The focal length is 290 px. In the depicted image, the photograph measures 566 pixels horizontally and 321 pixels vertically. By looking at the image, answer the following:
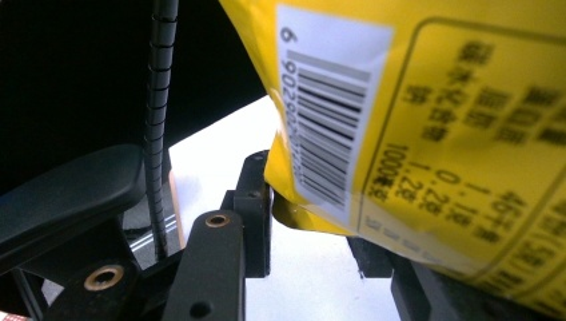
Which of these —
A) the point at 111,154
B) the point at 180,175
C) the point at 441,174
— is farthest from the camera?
the point at 180,175

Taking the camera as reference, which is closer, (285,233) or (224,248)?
(224,248)

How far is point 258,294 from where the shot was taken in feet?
0.68

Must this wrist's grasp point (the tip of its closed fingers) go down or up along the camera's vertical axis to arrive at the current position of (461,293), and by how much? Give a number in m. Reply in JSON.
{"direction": "down", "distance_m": 0.019}

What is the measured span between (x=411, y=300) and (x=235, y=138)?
0.961 ft

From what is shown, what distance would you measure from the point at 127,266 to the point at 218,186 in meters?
0.24

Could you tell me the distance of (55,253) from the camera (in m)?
0.24

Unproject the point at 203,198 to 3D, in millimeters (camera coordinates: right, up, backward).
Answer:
(-80, -39, -295)

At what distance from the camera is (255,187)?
0.09m

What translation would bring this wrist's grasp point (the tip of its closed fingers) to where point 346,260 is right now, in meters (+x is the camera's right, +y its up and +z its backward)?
(0.036, -0.063, -0.090)

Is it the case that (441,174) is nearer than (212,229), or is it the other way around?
(441,174)

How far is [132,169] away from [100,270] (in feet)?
0.70

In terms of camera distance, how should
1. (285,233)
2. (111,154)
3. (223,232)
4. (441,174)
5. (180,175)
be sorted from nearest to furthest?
(441,174), (223,232), (285,233), (111,154), (180,175)

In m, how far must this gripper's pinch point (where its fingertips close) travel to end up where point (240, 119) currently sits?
0.27

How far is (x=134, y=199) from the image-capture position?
9.55 inches

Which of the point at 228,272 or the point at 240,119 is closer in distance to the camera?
the point at 228,272

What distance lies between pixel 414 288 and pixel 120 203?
0.760ft

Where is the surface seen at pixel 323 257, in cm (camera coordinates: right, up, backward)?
(3.0, -7.0, -21.0)

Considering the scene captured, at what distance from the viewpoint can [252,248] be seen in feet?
0.28

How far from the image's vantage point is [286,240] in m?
0.23

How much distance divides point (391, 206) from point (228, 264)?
3.5cm

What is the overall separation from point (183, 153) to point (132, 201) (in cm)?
12.5

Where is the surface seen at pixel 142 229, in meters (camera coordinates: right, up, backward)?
(-0.612, -0.302, -1.260)

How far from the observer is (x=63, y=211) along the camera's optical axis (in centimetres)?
22.4

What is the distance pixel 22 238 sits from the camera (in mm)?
214

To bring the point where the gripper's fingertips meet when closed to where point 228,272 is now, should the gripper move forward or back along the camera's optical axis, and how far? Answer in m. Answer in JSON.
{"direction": "back", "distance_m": 0.054}

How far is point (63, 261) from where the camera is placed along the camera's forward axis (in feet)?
0.83
